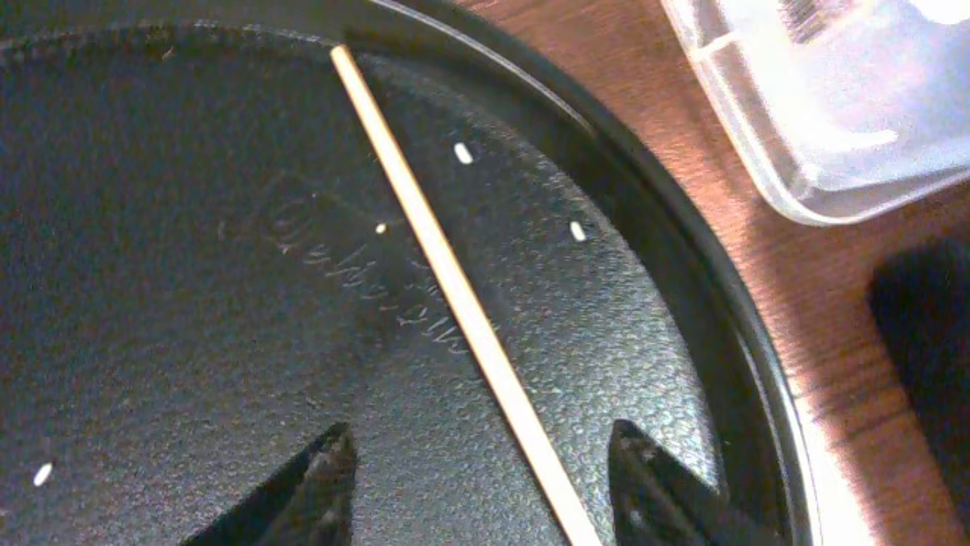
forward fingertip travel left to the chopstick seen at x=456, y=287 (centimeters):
6.2
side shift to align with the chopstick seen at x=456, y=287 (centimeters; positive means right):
-0.8
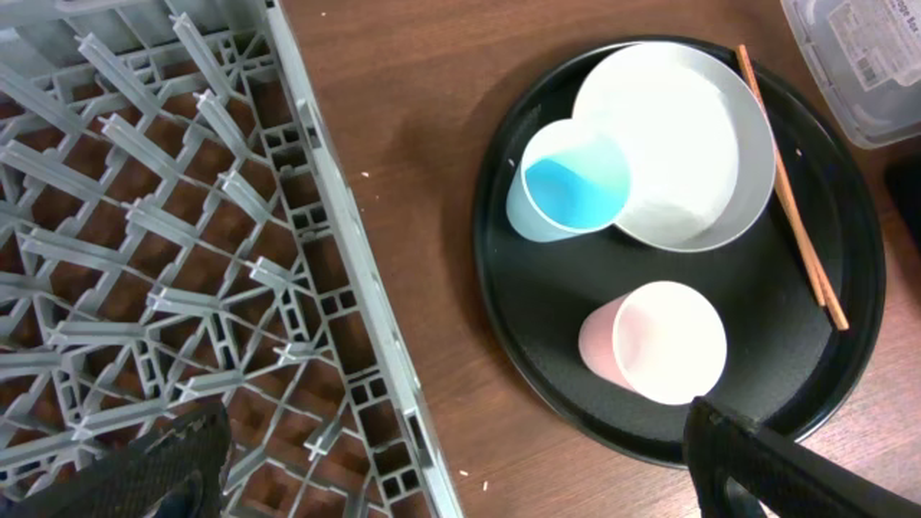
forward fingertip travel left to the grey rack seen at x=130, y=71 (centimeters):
26.2
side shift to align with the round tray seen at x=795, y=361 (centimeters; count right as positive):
+28.5
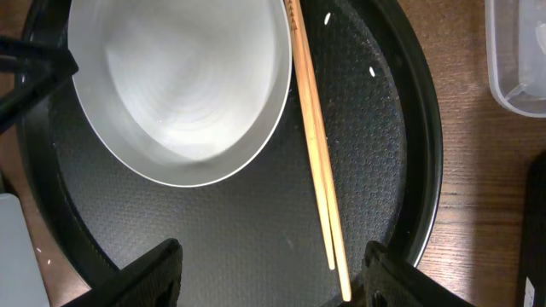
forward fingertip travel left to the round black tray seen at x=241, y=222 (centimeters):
11.1
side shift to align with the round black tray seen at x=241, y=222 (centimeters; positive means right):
-2.4
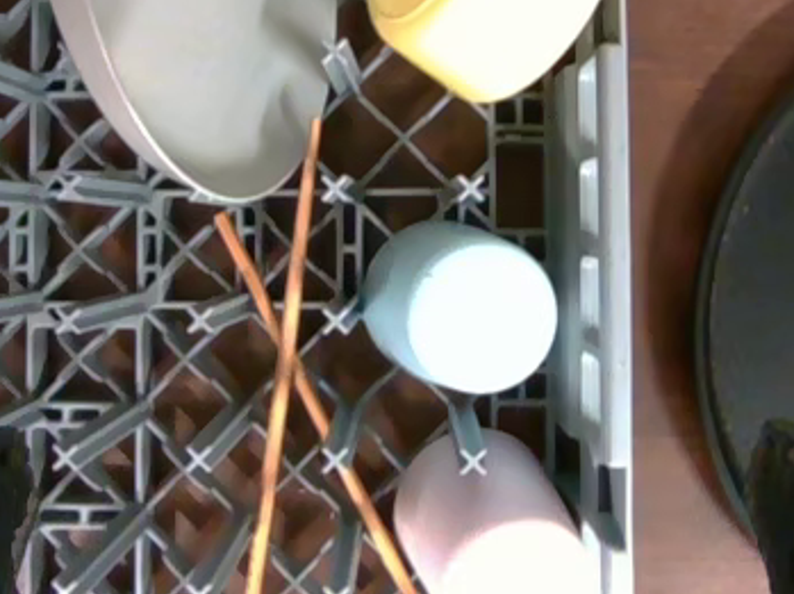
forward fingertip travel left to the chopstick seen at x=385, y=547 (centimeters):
16.5
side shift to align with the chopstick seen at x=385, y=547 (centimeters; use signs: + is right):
-0.4
